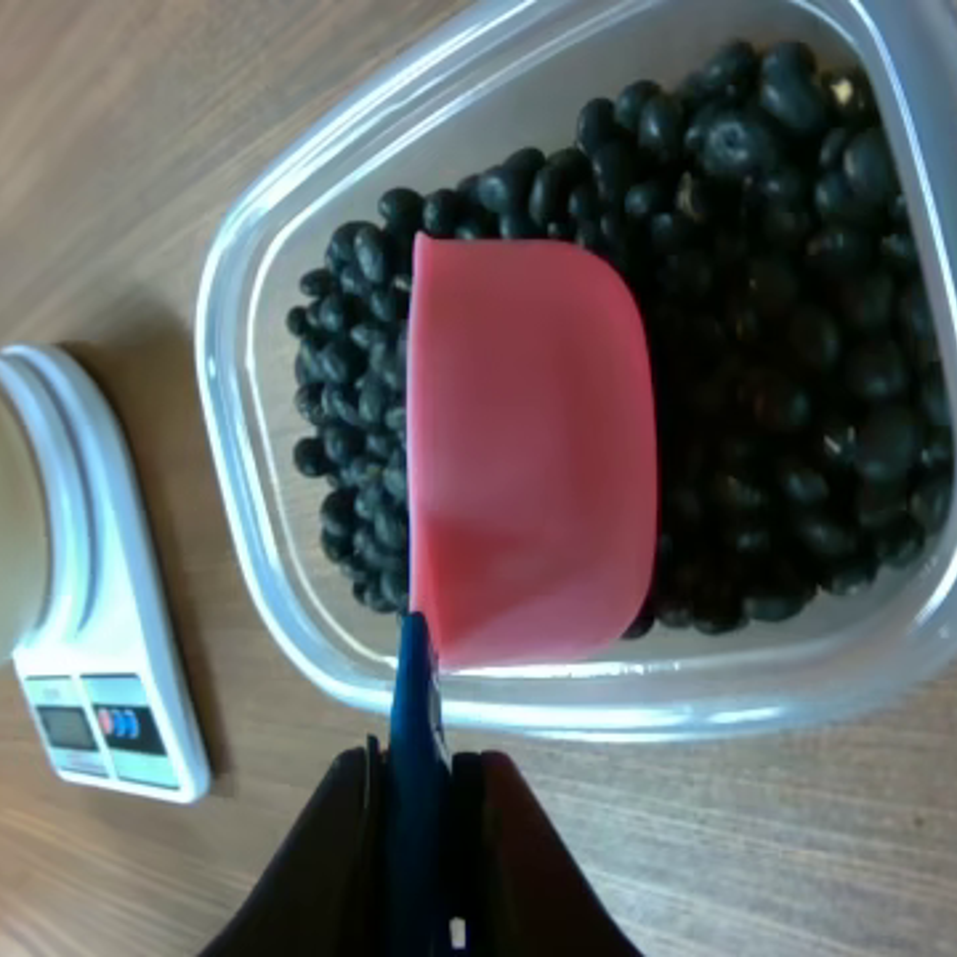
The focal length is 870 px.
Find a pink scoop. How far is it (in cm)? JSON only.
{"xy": [530, 368], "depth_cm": 12.9}
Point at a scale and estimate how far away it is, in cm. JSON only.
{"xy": [99, 668], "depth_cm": 39.5}
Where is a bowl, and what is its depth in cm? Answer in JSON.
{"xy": [487, 83], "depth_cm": 14.7}
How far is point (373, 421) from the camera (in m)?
0.184
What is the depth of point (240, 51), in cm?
29.3
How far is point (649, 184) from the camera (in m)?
0.149
